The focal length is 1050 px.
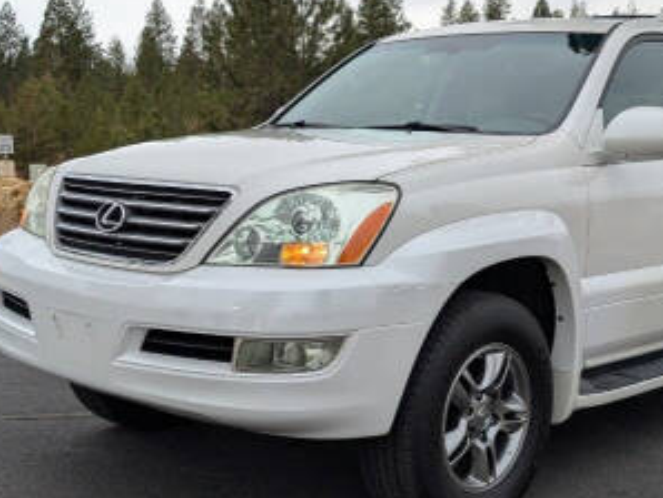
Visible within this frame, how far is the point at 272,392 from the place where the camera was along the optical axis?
322 cm

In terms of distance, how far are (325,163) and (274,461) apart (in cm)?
155

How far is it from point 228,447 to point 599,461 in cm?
167

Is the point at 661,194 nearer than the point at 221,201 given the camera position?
No

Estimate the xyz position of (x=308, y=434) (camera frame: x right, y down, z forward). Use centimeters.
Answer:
(-7, 59, 330)

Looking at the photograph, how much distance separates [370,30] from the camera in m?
38.2

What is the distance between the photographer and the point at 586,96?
4.30 meters

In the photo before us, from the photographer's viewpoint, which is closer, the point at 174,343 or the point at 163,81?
the point at 174,343

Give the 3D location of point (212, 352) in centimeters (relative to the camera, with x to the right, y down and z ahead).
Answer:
(-37, 33, 332)

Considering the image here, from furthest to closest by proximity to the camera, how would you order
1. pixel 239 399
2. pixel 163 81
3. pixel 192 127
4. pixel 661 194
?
pixel 163 81
pixel 192 127
pixel 661 194
pixel 239 399

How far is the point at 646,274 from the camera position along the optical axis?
176 inches

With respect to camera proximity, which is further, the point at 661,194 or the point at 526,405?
the point at 661,194

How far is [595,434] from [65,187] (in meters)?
2.78

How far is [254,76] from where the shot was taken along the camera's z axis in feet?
105

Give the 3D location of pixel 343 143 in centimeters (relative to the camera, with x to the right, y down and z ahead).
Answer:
(5, -40, 401)

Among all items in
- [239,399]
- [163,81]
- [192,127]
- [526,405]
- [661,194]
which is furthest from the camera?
[163,81]

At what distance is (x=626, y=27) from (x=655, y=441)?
6.43 ft

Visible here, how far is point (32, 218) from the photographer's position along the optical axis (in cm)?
433

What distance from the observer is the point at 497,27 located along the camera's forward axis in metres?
5.06

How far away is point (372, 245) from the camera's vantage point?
3.32 m

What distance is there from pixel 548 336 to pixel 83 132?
54.5m

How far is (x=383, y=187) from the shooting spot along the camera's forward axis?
11.1 feet

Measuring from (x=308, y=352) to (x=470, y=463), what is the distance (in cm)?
91
